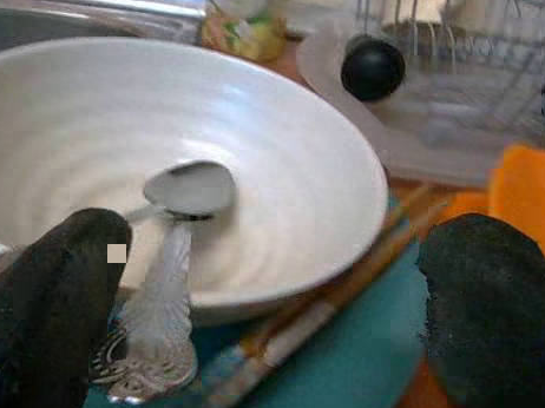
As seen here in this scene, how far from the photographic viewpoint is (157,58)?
226 mm

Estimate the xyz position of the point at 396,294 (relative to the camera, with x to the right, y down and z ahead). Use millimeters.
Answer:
(48, 35, 189)

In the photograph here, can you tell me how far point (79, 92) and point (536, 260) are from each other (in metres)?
0.195

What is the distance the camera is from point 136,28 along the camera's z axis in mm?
460

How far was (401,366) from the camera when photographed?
16.3 cm

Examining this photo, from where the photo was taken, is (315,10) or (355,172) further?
(315,10)

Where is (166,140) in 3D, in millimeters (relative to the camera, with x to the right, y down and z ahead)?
(-53, -32, 233)

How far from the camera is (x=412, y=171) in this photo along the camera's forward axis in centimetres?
30.9

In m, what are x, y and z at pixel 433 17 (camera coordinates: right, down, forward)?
(0.148, -0.173, 0.439)

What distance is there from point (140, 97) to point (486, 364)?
19.5cm

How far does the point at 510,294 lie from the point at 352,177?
0.390 ft

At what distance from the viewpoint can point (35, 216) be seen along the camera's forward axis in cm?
18.1

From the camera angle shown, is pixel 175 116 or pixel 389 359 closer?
pixel 389 359

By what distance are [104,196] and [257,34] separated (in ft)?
0.920

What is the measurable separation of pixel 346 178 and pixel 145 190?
0.085m

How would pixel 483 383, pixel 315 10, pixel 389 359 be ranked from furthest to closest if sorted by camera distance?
pixel 315 10
pixel 389 359
pixel 483 383

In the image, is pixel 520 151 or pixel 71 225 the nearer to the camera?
pixel 71 225

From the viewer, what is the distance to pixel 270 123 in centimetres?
22.9

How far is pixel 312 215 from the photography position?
19.9 centimetres

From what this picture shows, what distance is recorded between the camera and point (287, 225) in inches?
8.12

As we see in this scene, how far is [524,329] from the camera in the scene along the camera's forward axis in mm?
72

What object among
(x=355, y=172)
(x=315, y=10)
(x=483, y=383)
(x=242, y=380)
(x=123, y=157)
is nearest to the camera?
(x=483, y=383)
